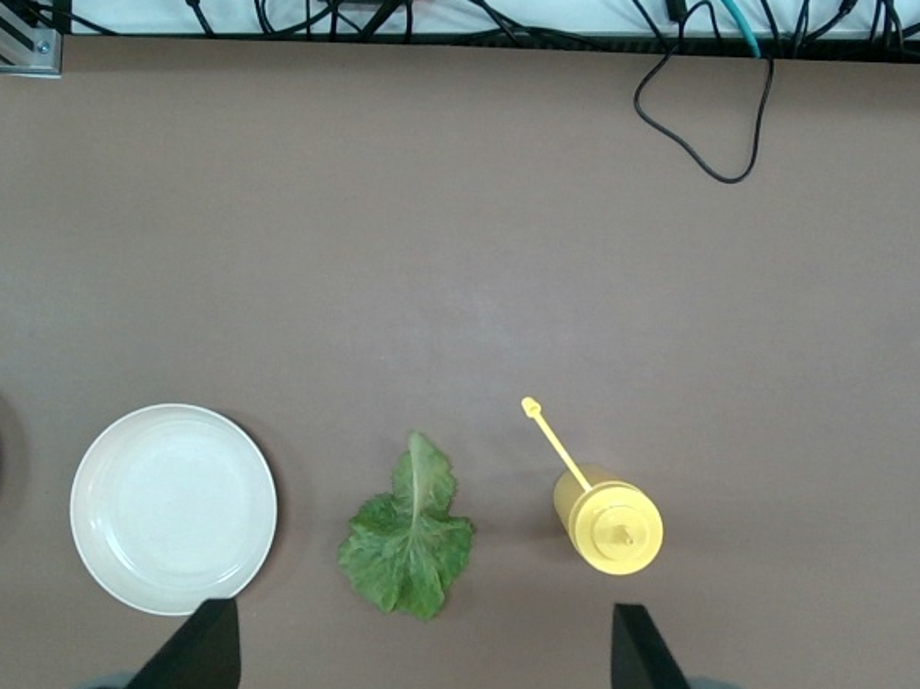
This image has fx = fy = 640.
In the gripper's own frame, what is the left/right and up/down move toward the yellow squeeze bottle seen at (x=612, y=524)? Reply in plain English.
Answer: The sideways and vertical offset from the gripper's axis to the yellow squeeze bottle seen at (x=612, y=524) is 10.7 cm right and 6.2 cm down.
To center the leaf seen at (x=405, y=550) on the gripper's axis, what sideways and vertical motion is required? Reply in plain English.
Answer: The sideways and vertical offset from the gripper's axis to the leaf seen at (x=405, y=550) is 4.7 cm left and 13.7 cm down.
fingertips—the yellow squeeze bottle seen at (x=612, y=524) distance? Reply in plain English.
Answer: From the fingertips, the distance to the yellow squeeze bottle seen at (x=612, y=524) comes to 28.7 cm.
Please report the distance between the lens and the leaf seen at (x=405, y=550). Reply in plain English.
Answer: The leaf seen at (x=405, y=550) has a depth from the camera of 58.4 cm.
